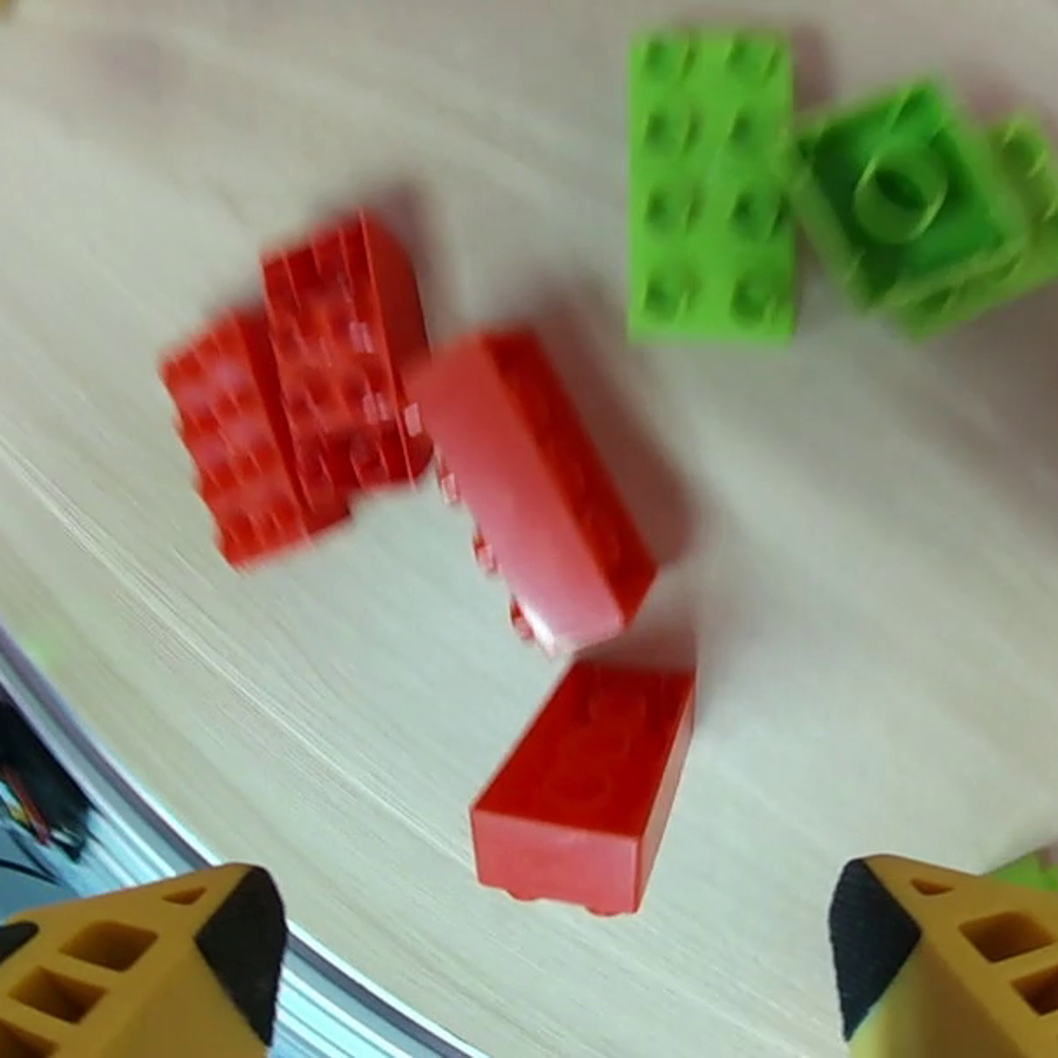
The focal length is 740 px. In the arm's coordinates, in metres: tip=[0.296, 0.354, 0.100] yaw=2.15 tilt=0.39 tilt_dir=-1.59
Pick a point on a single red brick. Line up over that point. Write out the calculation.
Single red brick: pixel (587, 783)
Going straight down, the gripper lands at: (639, 756)
Gap right in the image ≈ -0.008 m
Gap up in the image ≈ -0.005 m
Image right, in the arm's axes = (cos(yaw), sin(yaw)) = (cos(2.15), sin(2.15)) = (-0.547, 0.837)
Image up, in the arm's axes = (-sin(yaw), cos(yaw)) = (-0.837, -0.547)
Move = gap right · image right + gap up · image up = -0.008 · (-0.547, 0.837) + (-0.005) · (-0.837, -0.547) = (0.009, -0.004) m
Goal = tip + move = (0.296, 0.354) + (0.009, -0.004) = (0.305, 0.350) m
Length of the move = √(0.009² + (-0.004)²) = 0.010 m
Lined up before the move (within 0.02 m)? 0.010 < 0.02, so yes
